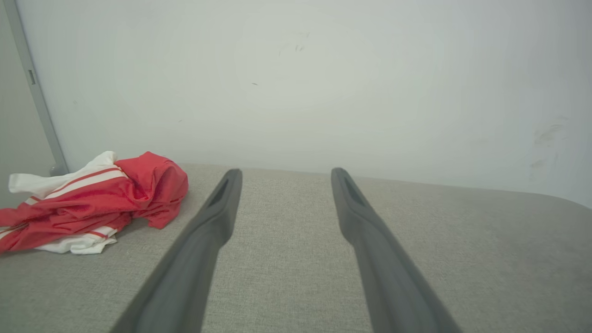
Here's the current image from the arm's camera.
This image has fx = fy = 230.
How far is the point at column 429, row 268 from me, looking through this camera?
10.8 inches
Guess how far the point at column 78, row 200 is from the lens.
9.8 inches
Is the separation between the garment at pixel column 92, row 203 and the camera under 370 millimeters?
Yes
